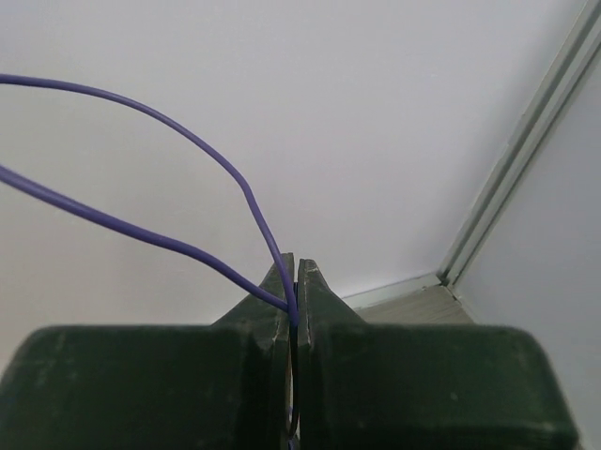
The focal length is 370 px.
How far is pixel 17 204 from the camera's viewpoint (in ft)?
0.911

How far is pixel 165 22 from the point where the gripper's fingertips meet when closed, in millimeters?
198

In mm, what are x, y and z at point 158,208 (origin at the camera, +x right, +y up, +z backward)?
(-129, 14, -330)

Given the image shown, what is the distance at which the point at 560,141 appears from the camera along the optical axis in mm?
441

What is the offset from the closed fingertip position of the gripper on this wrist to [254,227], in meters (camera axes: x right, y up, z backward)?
(-0.048, 0.015, -0.243)

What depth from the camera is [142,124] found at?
10.92 inches

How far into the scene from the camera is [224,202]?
355 millimetres

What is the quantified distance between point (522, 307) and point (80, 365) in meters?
0.598

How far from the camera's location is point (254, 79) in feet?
0.949

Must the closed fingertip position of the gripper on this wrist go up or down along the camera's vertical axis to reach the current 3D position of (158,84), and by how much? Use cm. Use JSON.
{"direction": "up", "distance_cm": 11.9}

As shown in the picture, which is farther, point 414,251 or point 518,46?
point 414,251

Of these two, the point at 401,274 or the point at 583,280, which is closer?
the point at 583,280

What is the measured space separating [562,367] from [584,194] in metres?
0.229

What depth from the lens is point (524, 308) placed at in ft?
1.689

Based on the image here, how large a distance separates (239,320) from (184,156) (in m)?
0.253

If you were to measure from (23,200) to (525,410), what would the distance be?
1.115 feet

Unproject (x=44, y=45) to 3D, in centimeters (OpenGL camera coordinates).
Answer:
(-15.9, 11.0, -22.4)

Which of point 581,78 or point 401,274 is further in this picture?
point 401,274

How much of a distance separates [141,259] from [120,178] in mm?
94

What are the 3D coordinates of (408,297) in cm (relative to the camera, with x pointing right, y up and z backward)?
(16.4, -11.2, -56.2)

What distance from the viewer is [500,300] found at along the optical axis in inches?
21.60

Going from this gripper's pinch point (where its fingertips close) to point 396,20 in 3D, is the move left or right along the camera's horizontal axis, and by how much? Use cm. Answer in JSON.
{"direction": "right", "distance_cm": 8.2}

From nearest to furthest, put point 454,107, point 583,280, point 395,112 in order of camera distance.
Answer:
point 395,112
point 454,107
point 583,280

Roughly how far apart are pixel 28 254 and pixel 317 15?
30.7cm

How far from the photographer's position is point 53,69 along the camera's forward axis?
0.234 m

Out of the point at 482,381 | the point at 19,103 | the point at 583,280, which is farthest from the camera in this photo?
the point at 583,280

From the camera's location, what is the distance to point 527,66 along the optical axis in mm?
402
